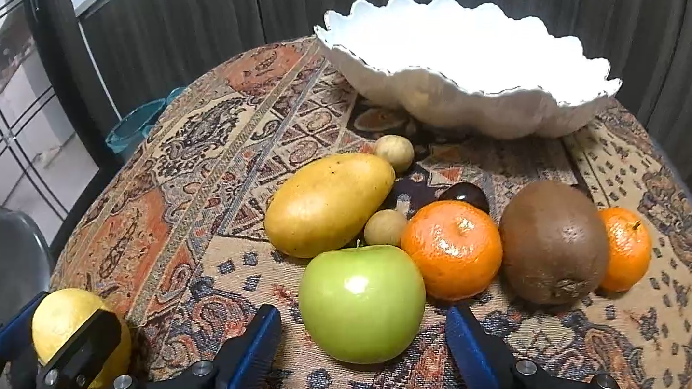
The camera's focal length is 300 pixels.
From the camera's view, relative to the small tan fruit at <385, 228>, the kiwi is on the right.
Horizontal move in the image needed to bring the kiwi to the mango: left.
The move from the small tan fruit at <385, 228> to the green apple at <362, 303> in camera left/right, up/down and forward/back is 1.1cm to the left, 2.6cm down and 4.4cm back.
